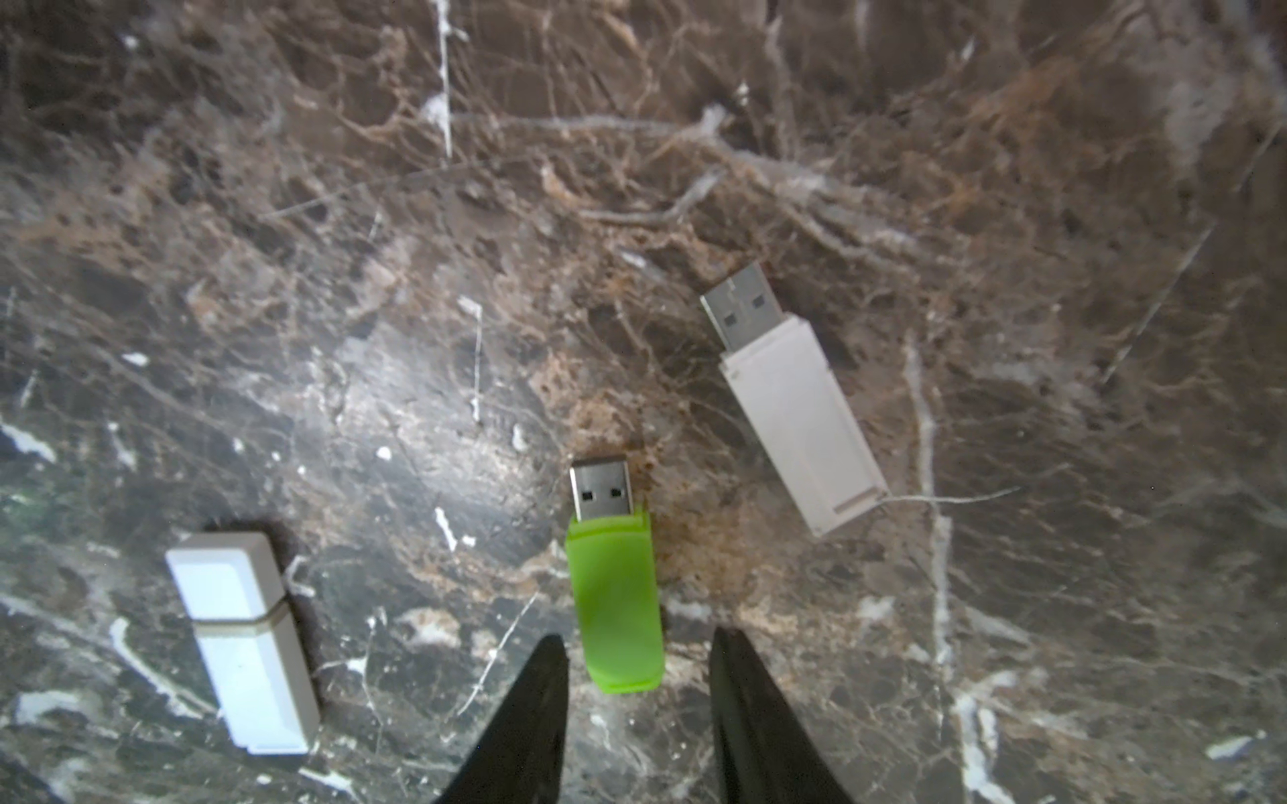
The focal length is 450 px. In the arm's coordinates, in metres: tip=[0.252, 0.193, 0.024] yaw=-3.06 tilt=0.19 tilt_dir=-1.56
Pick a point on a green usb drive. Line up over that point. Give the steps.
Green usb drive: pixel (610, 531)
Spot straight below the gripper: (643, 633)
Offset right in the picture ≈ -0.007 m
Offset up in the picture ≈ 0.024 m
Picture right, in the arm's axes = (cos(yaw), sin(yaw)) = (cos(-3.06), sin(-3.06)) = (-0.997, -0.082)
Picture up, in the arm's axes = (-sin(yaw), cos(yaw)) = (0.082, -0.997)
Move = offset right × picture right + offset up × picture up = -0.007 × (-0.997, -0.082) + 0.024 × (0.082, -0.997) = (0.009, -0.023) m
Target = tip + move = (0.252, 0.193) + (0.009, -0.023) = (0.261, 0.170) m
Distance to move = √(0.009² + (-0.023)²) = 0.025 m
Lined up before moving (within 0.02 m)? 0.025 ≥ 0.02, so no
